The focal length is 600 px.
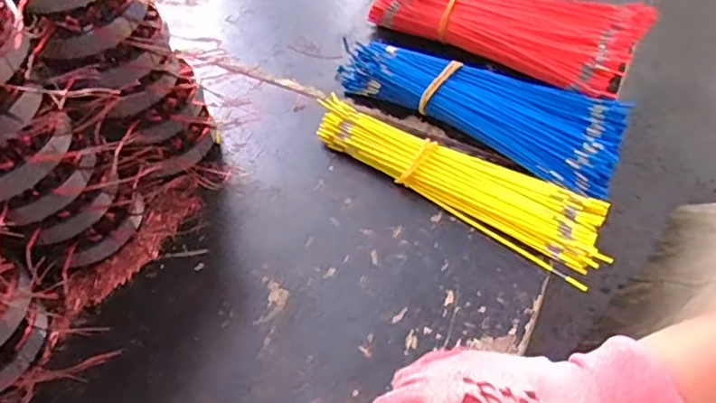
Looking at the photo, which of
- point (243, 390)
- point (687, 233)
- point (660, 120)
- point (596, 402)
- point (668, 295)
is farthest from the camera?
point (660, 120)

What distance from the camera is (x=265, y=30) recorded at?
0.623m

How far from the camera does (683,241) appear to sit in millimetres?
564

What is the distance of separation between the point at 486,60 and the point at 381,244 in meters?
0.232

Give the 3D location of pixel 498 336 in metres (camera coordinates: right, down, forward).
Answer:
(0.091, 0.087, 0.389)

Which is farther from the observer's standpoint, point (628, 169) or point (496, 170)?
point (628, 169)

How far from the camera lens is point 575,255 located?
1.378 ft

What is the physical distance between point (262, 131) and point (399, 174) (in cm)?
13.2

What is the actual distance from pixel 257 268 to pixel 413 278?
113 mm

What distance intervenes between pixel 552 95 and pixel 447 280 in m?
0.194

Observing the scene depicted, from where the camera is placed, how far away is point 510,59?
0.553 m

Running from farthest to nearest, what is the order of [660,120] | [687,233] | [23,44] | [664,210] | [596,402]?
1. [660,120]
2. [664,210]
3. [687,233]
4. [23,44]
5. [596,402]

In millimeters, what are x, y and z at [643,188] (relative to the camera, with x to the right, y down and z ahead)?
(567, -26, 1195)

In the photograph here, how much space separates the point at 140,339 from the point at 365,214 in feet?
0.599

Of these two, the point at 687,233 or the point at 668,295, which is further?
the point at 687,233

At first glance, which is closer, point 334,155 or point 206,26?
point 334,155

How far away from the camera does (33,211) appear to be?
0.375m

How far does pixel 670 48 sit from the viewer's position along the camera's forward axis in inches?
53.80

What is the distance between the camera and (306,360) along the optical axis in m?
0.387

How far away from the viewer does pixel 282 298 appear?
0.418 meters

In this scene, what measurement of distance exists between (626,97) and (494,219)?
3.341 ft

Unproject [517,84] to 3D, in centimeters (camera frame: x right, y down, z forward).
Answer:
(13.6, -10.0, 51.2)

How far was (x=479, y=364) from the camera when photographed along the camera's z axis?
289 millimetres
